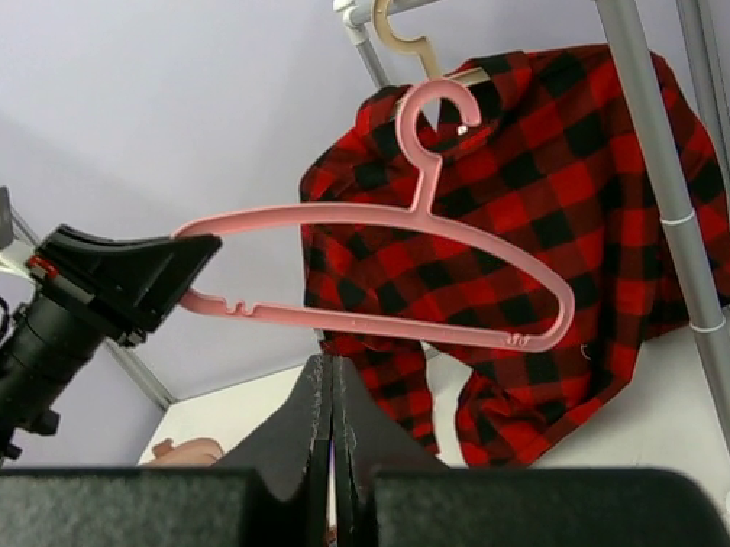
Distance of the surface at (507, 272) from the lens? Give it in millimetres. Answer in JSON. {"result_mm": 704}
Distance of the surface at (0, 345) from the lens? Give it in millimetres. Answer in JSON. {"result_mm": 403}
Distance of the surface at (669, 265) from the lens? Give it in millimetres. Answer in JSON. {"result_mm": 678}
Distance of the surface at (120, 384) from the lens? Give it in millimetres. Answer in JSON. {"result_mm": 1246}
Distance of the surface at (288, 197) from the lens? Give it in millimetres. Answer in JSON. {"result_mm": 1019}
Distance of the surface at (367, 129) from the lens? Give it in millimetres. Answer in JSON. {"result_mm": 655}
